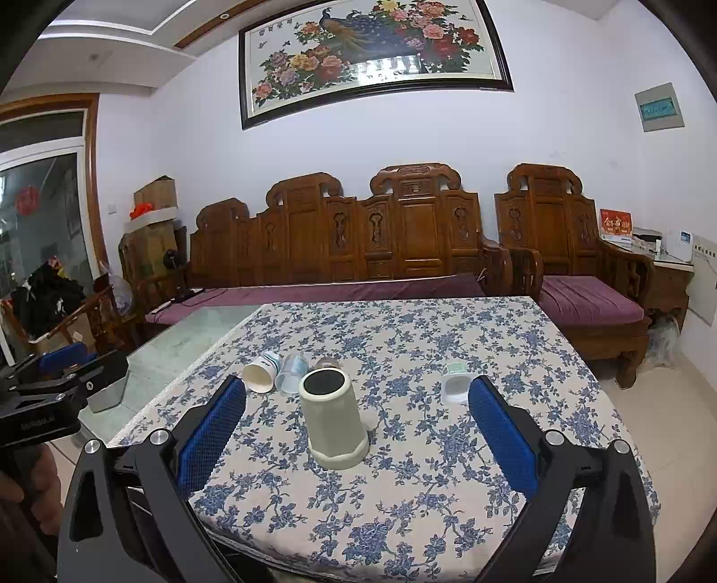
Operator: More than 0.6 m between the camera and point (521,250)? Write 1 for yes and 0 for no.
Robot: 1
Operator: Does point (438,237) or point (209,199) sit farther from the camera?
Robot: Point (209,199), by depth.
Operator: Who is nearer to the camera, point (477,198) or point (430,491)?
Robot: point (430,491)
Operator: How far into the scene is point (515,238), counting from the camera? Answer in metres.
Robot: 1.4 m from the camera.
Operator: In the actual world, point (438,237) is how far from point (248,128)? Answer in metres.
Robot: About 1.5 m apart.
